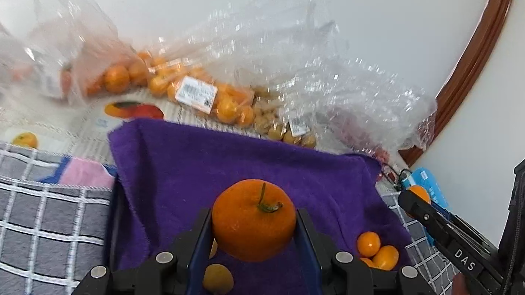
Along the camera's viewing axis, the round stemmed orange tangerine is 0.096 m out.
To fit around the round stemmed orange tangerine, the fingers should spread 0.039 m.
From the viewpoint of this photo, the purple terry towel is 0.248 m away.
